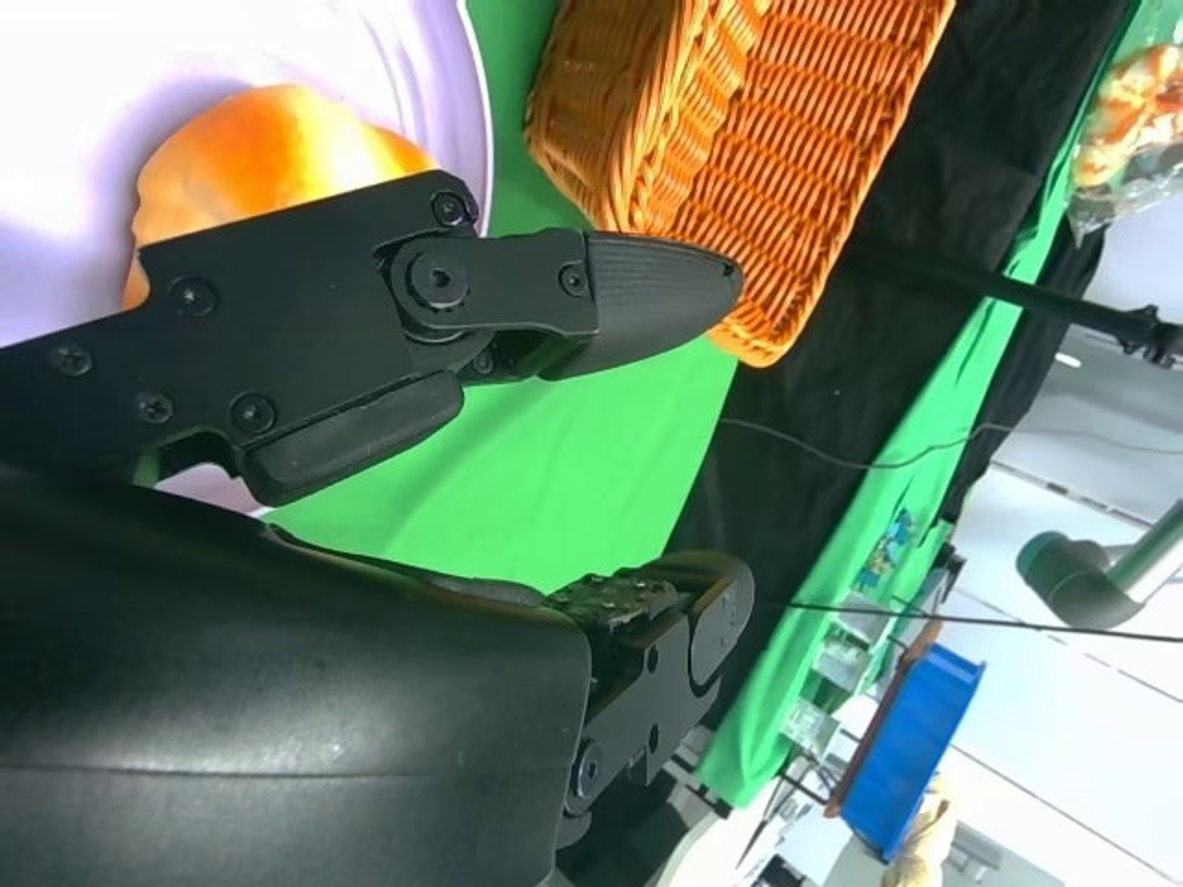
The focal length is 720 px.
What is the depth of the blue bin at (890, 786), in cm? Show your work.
Actual span ≈ 25.1 cm
Edge pixels: (863, 839), (956, 654)
Apparent span = √((956 - 863)² + (839 - 654)²) = 207 px
Distance from the camera = focal length · actual span / apparent span = 720 · 25.1 / 207 = 87.3 cm
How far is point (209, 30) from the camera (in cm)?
18.3
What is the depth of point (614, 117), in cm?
23.7
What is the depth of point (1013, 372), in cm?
103.1
